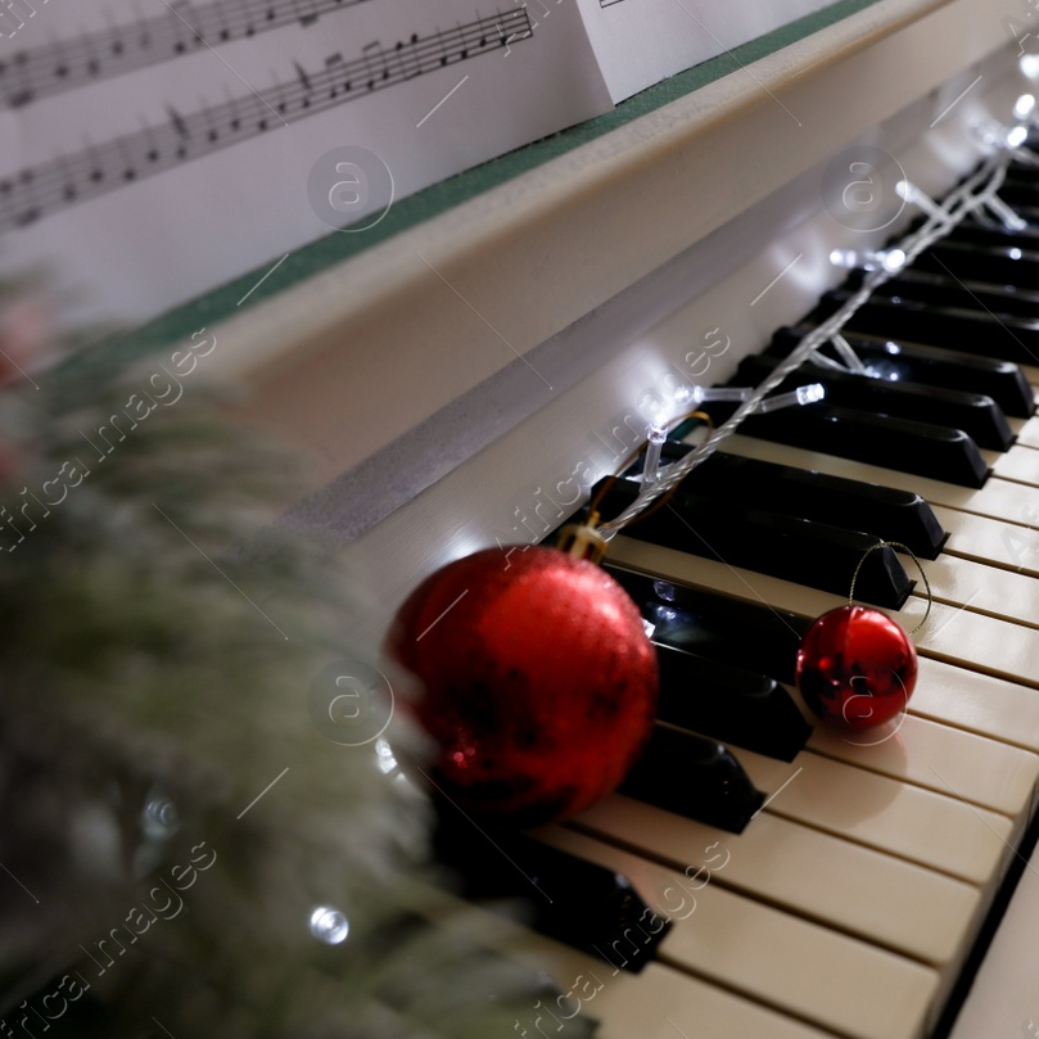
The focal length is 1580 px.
Query: For my depth test, please say which of the white piano key near column 916, row 618 and the large red bauble near column 528, row 680 is the farther object.
(a) the large red bauble (b) the white piano key
Result: (b) the white piano key
Query: Find the depth of the white light wire near column 870, row 285.
(a) 250mm (b) 525mm (c) 57mm (d) 120mm
Result: (b) 525mm
Query: Could you tell me the width of the large red bauble near column 528, row 680?
(a) 148mm (b) 54mm (c) 33mm (d) 90mm
Result: (b) 54mm
Query: If I drew a straight line from the white piano key near column 916, row 618 to the large red bauble near column 528, row 680, how long would it be?
(a) 123mm (b) 78mm
Result: (a) 123mm
Query: Tell me the distance between the white light wire near column 870, row 285 and the black piano key near column 768, row 541.
(a) 70mm (b) 149mm (c) 15mm (d) 33mm
Result: (b) 149mm
Query: How far is the black piano key near column 768, row 541 from where the picture was taken?
(a) 406mm (b) 195mm
Result: (a) 406mm
